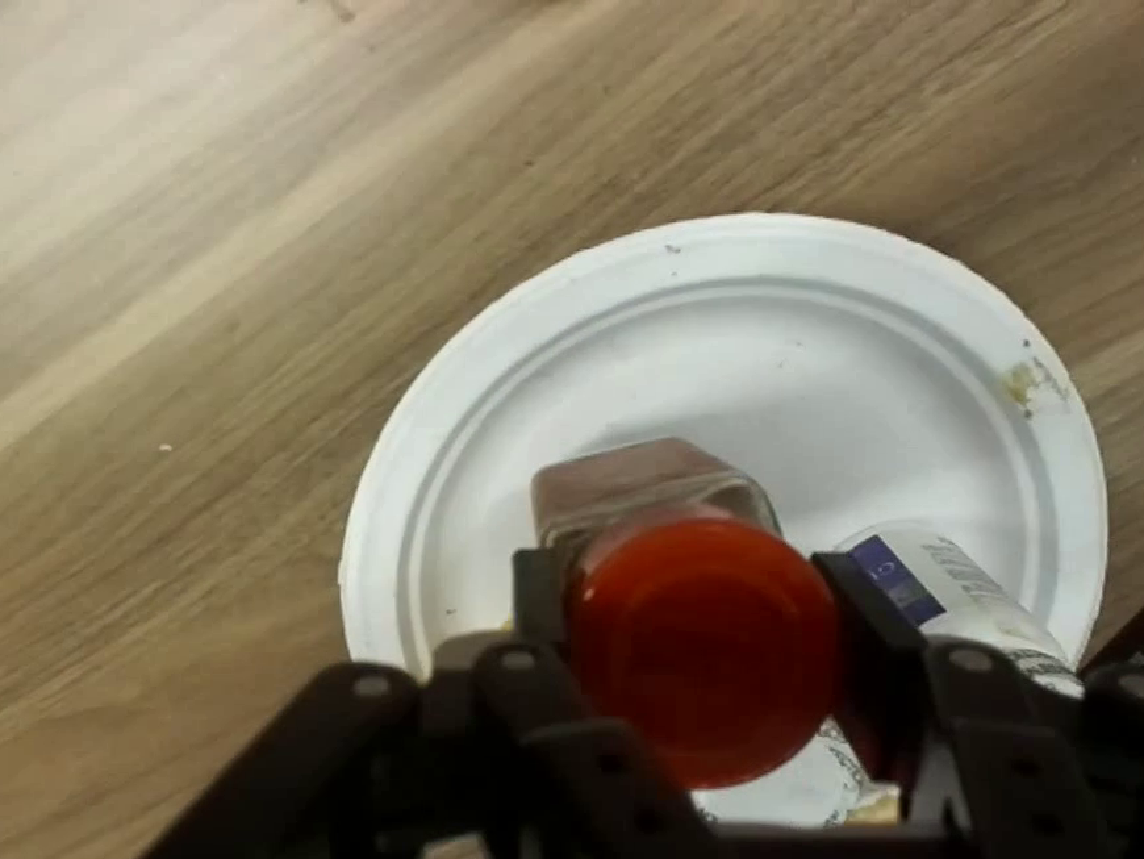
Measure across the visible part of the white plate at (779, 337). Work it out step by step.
Physical size: about 19.5 cm
Opposite edges: (374, 450), (1092, 431)
Size in pixels = sqrt((1092 - 374)^2 + (450 - 431)^2) = 718 px
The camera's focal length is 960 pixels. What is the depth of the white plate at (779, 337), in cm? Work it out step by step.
Distance from the camera = focal length * physical size / size in pixels = 960 * 19.5 / 718 = 26.1 cm
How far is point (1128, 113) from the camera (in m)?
0.252
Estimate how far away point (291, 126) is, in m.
0.254
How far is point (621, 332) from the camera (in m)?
0.262
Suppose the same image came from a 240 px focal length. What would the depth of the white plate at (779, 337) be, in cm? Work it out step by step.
Distance from the camera = focal length * physical size / size in pixels = 240 * 19.5 / 718 = 6.5 cm
